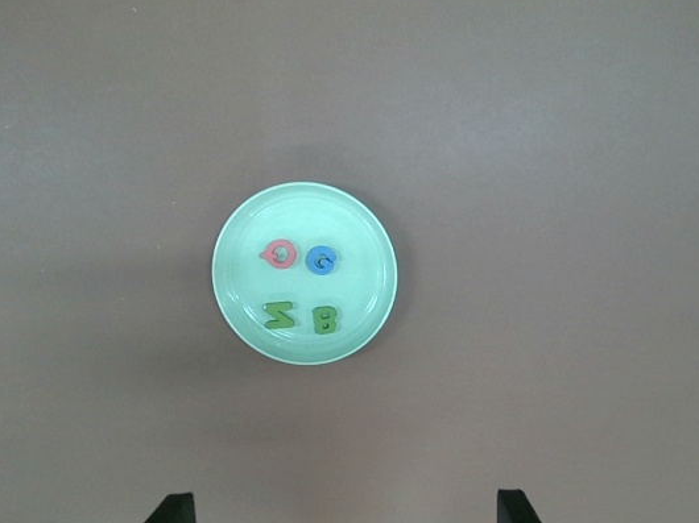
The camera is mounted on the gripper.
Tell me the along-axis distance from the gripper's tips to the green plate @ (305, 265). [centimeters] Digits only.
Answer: 41.3
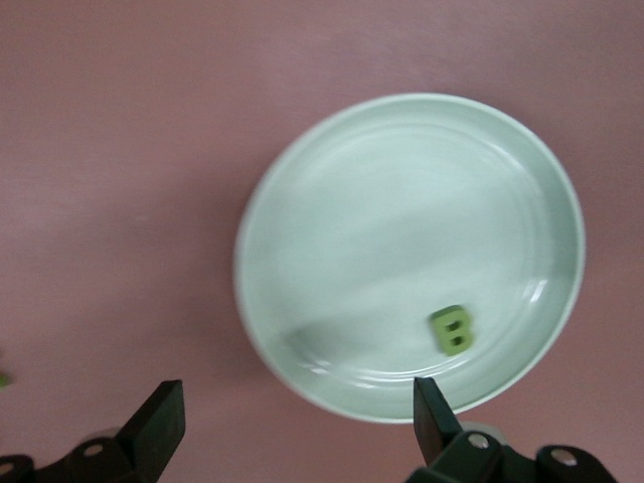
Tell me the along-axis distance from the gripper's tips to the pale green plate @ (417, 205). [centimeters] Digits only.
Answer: 7.7
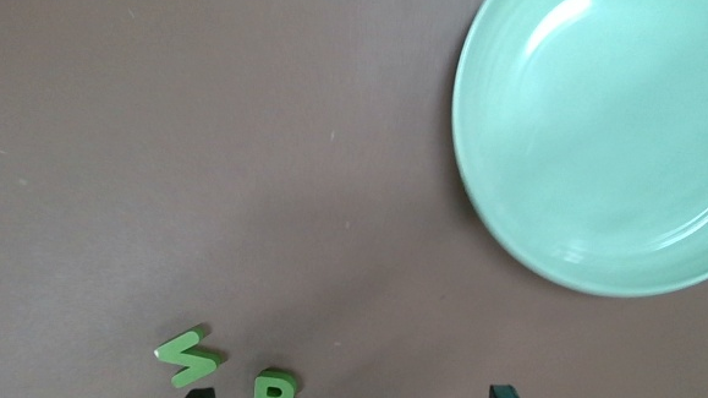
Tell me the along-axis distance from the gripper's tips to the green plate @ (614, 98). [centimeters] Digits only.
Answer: 11.1
